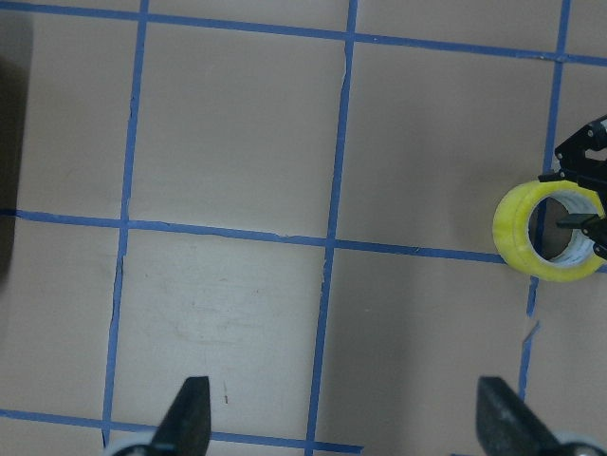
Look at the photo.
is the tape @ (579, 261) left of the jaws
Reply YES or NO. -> NO.
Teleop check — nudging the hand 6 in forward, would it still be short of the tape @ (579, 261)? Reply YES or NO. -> YES.
